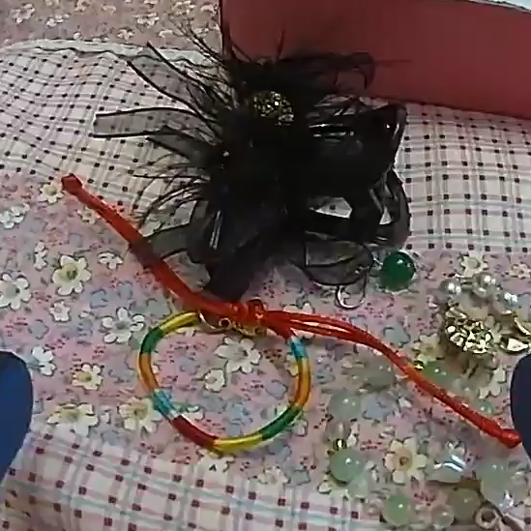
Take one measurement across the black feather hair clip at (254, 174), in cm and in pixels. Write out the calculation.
True span: about 6.9 cm
Edge pixels: (241, 52), (266, 275)
Span in pixels = sqrt((266 - 241)^2 + (275 - 52)^2) = 224 px
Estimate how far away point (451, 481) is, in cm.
12.7
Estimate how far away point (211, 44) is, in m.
0.240
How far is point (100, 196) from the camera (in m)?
0.186
